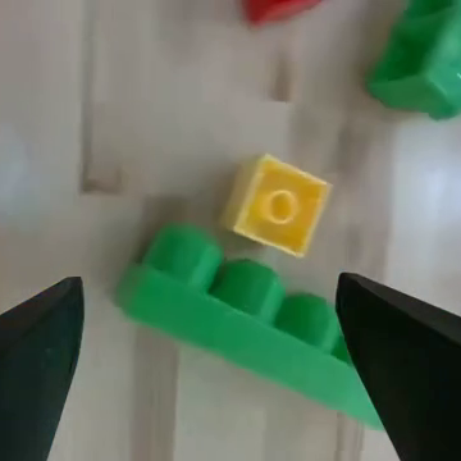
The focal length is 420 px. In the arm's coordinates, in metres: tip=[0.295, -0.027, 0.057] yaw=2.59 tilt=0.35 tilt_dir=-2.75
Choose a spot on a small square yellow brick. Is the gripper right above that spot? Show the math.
Small square yellow brick: pixel (278, 197)
Going straight down, the gripper lands at: (185, 270)
Error right in the image ≈ 0.040 m
Error up in the image ≈ 0.026 m
Image right, in the arm's axes = (cos(yaw), sin(yaw)) = (cos(2.59), sin(2.59)) = (-0.852, 0.524)
Image up, in the arm's axes = (-sin(yaw), cos(yaw)) = (-0.524, -0.852)
Move = error right × image right + error up × image up = 0.040 × (-0.852, 0.524) + 0.026 × (-0.524, -0.852) = (-0.048, -0.001) m
New position = tip + move = (0.295, -0.027) + (-0.048, -0.001) = (0.247, -0.028) m
Length of the move = √((-0.048)² + (-0.001)²) = 0.048 m
Lined up (within 0.02 m)? 0.048 ≥ 0.02, so no
